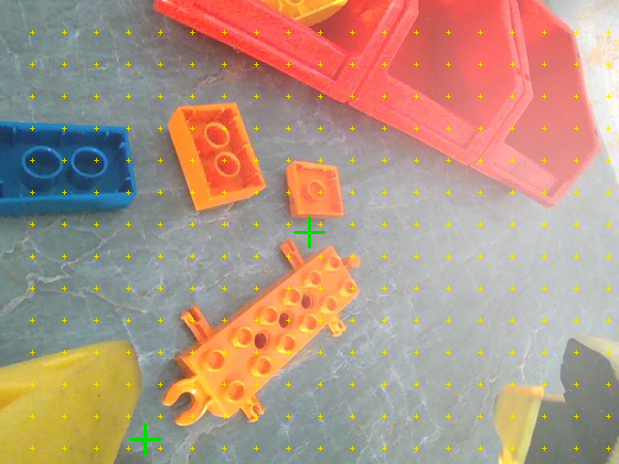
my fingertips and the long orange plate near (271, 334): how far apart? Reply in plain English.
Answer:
Straight-line range from the fingertips to the long orange plate near (271, 334): 0.119 meters.
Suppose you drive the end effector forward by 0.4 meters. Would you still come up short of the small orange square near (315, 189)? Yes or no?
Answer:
no
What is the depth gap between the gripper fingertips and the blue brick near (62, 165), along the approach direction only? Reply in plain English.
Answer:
The blue brick near (62, 165) lies ahead of the gripper tips, along the gripper axis, by 0.087 meters.
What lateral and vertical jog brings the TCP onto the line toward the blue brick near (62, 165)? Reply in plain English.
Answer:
Centering the claw on the blue brick near (62, 165) means moving it 0.112 meters to the left and 0.011 meters up.
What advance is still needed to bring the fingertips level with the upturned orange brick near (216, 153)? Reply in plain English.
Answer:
Counting only the direction the gripper points, the upturned orange brick near (216, 153) is ahead of the jaw tips by 0.135 meters.
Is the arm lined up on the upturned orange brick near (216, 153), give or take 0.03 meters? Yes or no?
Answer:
no
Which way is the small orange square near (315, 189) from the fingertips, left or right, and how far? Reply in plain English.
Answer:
I need to move sideways to line up with the small orange square near (315, 189), and the move is 0.019 meters to the left.
